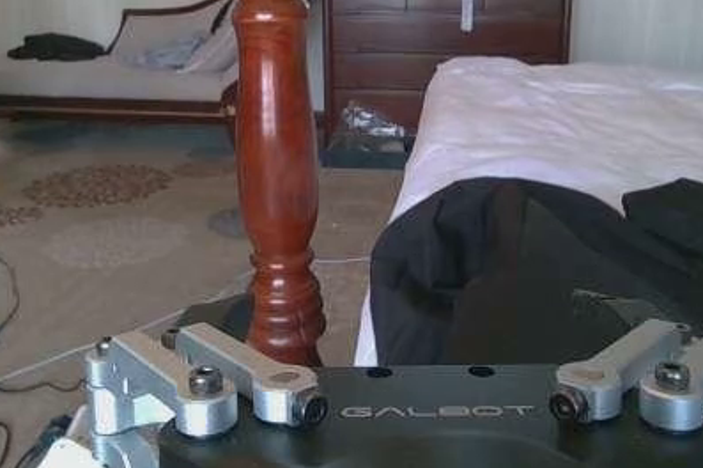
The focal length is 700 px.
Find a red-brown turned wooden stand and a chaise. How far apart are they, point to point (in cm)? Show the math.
Red-brown turned wooden stand: pixel (266, 50), depth ~ 77.8 cm
Chaise: pixel (77, 75), depth ~ 333.1 cm
Difference in the image plane ~ 134.0 cm
Depth difference = 333.1 - 77.8 = 255.3 cm
Straight-line distance = sqrt(difference in the image plane**2 + depth difference**2) = sqrt(134.0**2 + 255.3**2) = 288.3 cm
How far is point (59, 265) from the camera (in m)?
2.128
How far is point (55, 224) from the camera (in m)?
2.461
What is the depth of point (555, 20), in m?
3.255
